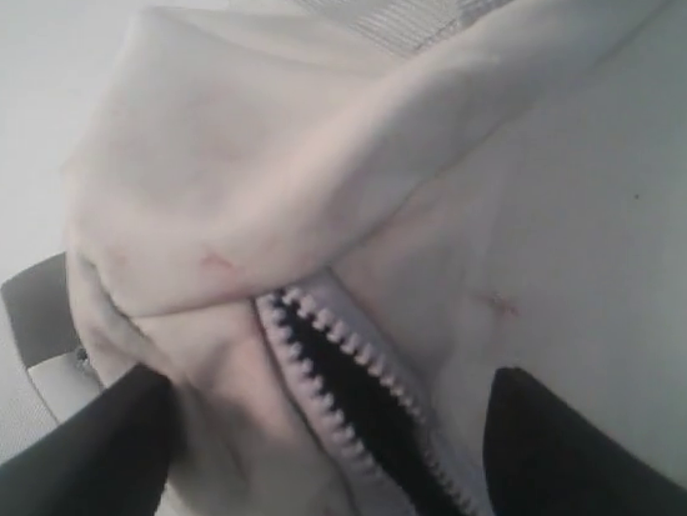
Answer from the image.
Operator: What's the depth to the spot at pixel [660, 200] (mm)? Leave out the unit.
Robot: 165
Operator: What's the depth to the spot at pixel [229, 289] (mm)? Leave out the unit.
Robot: 110
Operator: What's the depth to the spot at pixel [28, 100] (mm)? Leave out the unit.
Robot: 218
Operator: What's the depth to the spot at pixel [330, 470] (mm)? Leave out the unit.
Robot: 107
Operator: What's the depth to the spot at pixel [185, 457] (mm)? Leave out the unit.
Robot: 111
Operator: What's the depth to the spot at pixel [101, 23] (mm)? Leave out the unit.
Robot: 220
